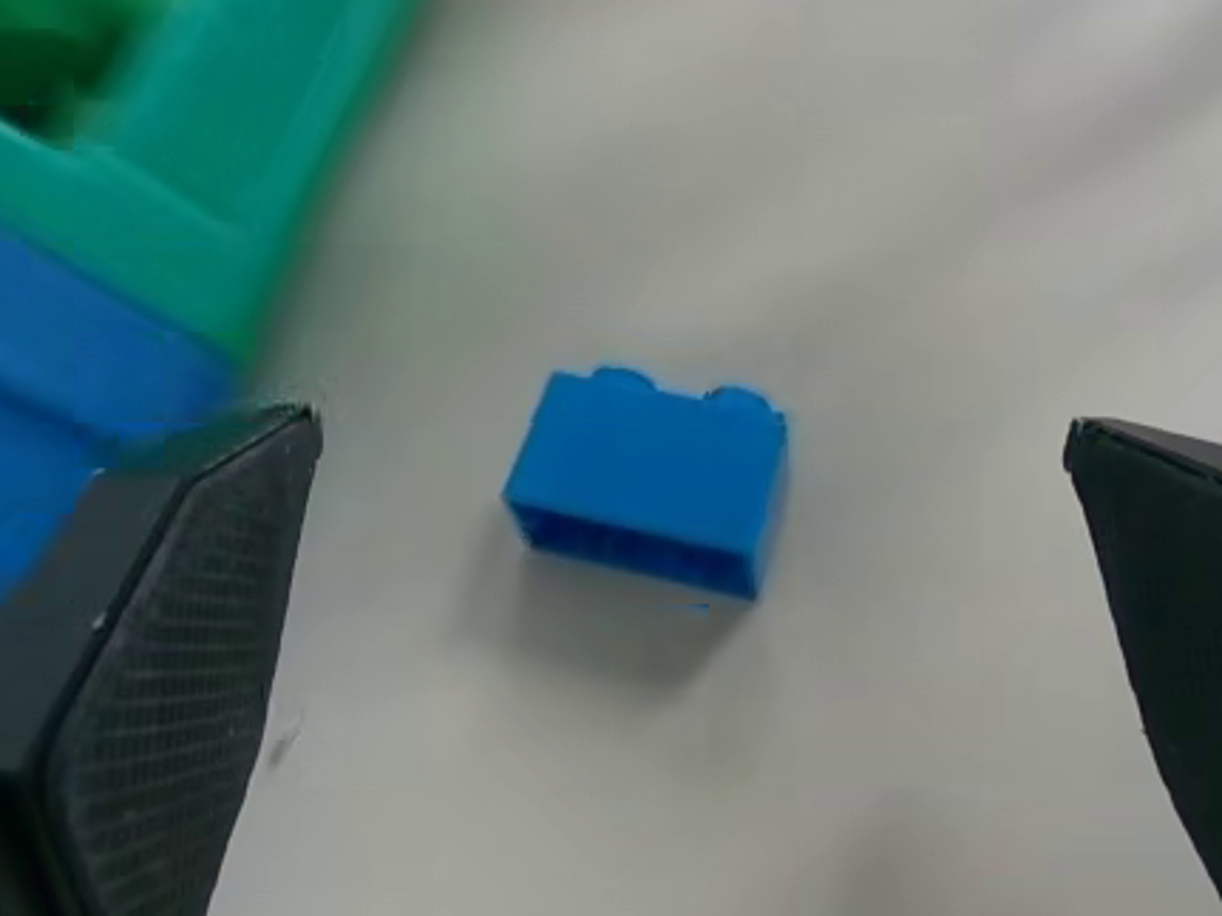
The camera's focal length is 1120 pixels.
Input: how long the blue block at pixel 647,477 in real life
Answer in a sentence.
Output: Measured end to end, the blue block at pixel 647,477 is approximately 3.5 cm.
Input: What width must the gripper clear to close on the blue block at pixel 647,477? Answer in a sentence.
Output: The estimated width of the blue block at pixel 647,477 is 2.4 cm.
